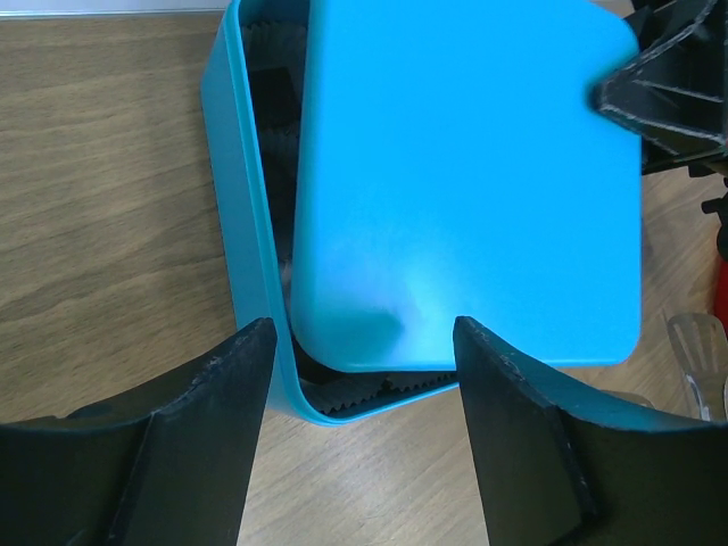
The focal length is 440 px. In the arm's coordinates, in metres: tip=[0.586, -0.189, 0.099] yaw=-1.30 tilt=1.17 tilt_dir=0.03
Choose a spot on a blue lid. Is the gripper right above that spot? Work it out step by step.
Blue lid: pixel (466, 188)
Where the gripper would land: (349, 329)
Error right in the image ≈ 0.048 m
Error up in the image ≈ 0.059 m
Image right, in the arm's axes = (cos(yaw), sin(yaw)) = (cos(-1.30), sin(-1.30)) = (0.267, -0.964)
Image up, in the arm's axes = (-sin(yaw), cos(yaw)) = (0.964, 0.267)
Move = error right · image right + error up · image up = 0.048 · (0.267, -0.964) + 0.059 · (0.964, 0.267) = (0.070, -0.031) m
New position = tip + move = (0.586, -0.189) + (0.070, -0.031) = (0.656, -0.220) m
Distance to move = √(0.070² + (-0.031)²) = 0.077 m
Lined up (within 0.02 m)? 0.077 ≥ 0.02, so no
